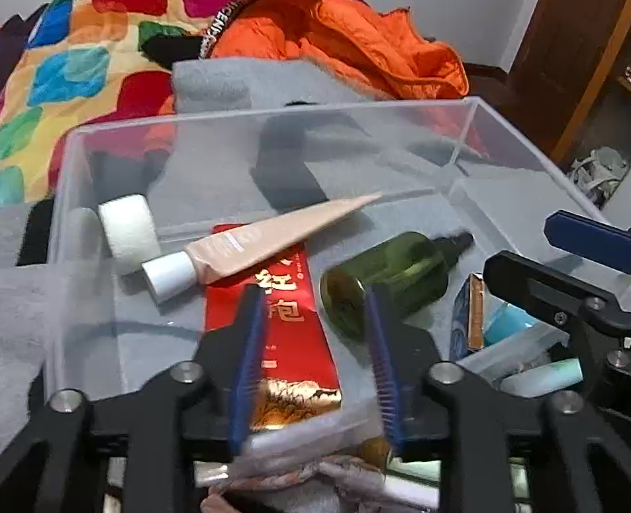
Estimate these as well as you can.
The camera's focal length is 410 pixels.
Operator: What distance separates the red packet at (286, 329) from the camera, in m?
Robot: 0.182 m
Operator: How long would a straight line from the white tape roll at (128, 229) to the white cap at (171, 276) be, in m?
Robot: 0.031 m
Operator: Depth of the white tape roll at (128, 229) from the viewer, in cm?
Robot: 18.4 cm
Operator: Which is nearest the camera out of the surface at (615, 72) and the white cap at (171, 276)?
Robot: the white cap at (171, 276)
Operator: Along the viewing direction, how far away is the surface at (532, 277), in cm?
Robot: 13.3 cm
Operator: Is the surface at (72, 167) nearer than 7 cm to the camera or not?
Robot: no
